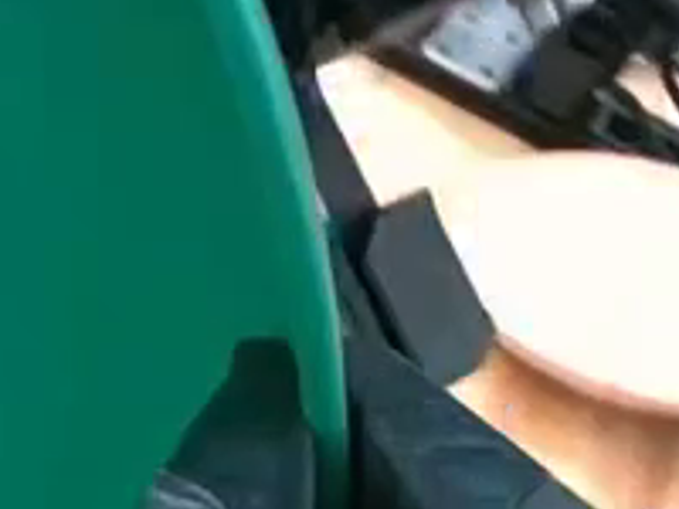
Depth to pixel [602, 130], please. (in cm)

69.9 cm

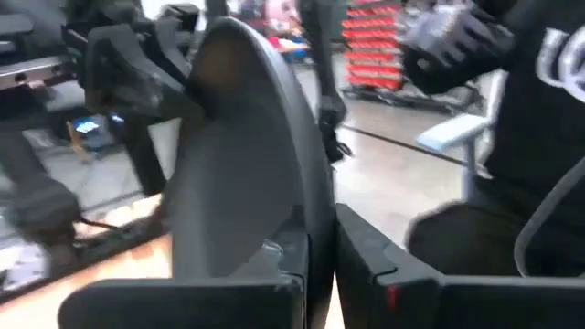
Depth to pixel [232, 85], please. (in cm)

15.4 cm

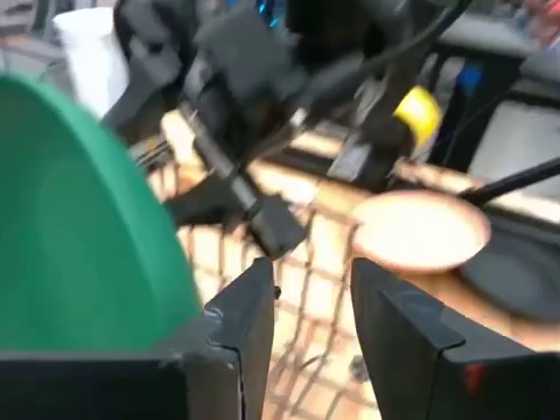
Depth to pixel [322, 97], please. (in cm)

21.0 cm

